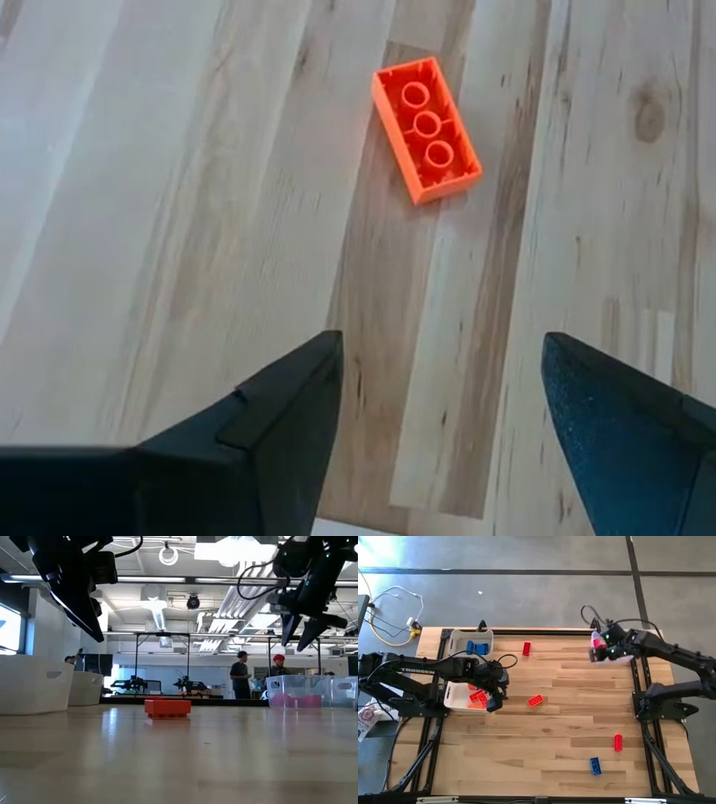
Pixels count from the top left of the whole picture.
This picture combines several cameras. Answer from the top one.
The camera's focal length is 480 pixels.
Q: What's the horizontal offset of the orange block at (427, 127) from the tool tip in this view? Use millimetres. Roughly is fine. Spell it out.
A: one millimetre left
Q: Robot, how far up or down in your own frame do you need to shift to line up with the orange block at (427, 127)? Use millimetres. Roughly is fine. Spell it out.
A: forty-two millimetres up
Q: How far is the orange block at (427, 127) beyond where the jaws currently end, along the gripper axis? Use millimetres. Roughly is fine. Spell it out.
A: one hundred fifty millimetres
